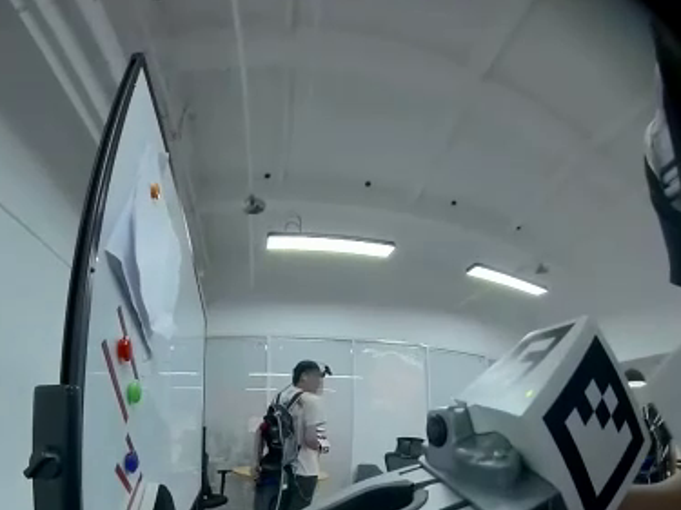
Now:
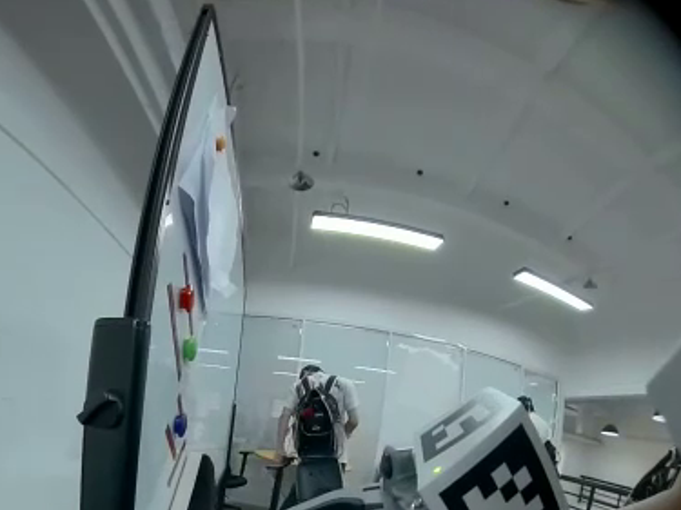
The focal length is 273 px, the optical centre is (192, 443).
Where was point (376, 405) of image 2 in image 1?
[347, 411]
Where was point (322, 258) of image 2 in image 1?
[280, 276]
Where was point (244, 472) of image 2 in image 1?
[224, 490]
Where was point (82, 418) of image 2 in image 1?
[28, 473]
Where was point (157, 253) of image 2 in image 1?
[86, 317]
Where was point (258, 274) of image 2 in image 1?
[221, 298]
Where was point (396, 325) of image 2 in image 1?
[358, 333]
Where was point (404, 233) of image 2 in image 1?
[356, 244]
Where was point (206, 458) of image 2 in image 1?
[163, 488]
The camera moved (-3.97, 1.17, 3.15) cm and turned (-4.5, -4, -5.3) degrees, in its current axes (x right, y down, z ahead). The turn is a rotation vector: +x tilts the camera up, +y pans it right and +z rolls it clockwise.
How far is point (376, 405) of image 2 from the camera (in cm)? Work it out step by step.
Same point in image 1: (347, 411)
Lens distortion: too large to triangulate
Depth ≈ 293.7 cm
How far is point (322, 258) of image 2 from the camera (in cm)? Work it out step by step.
Same point in image 1: (280, 276)
Lens distortion: too large to triangulate
Depth ≈ 286.9 cm
